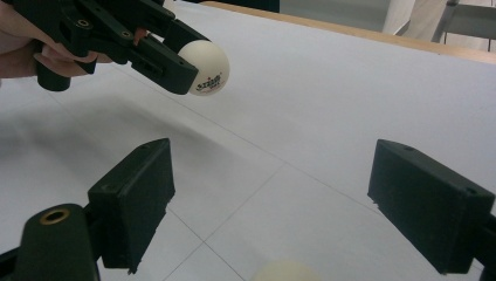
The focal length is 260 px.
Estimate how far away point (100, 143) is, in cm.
24.4
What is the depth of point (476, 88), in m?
0.283
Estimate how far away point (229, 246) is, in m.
0.163
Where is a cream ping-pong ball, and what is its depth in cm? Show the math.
Position in the image: (201, 53)
Edge pixels: (197, 39), (214, 93)
Span in pixels = sqrt((214 - 197)^2 + (93 - 39)^2) = 57 px
Physical span: about 3.9 cm
Depth = focal length * physical span / span in pixels = 260 * 3.9 / 57 = 17.8 cm
